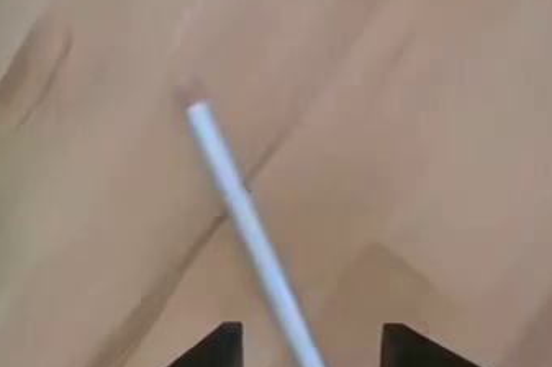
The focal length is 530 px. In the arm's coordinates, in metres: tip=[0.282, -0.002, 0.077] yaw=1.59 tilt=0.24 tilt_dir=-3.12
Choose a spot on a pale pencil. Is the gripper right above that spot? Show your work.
Pale pencil: pixel (272, 299)
Spot straight below the gripper: (296, 276)
Error right in the image ≈ -0.008 m
Error up in the image ≈ -0.008 m
Image right, in the arm's axes = (cos(yaw), sin(yaw)) = (cos(1.59), sin(1.59)) = (-0.019, 1.000)
Image up, in the arm's axes = (-sin(yaw), cos(yaw)) = (-1.000, -0.019)
Move = error right × image right + error up × image up = -0.008 × (-0.019, 1.000) + (-0.008) × (-1.000, -0.019) = (0.008, -0.008) m
Goal = tip + move = (0.282, -0.002) + (0.008, -0.008) = (0.290, -0.010) m
Distance to move = √(0.008² + (-0.008)²) = 0.011 m
Lined up (within 0.02 m)? 0.011 < 0.02, so yes
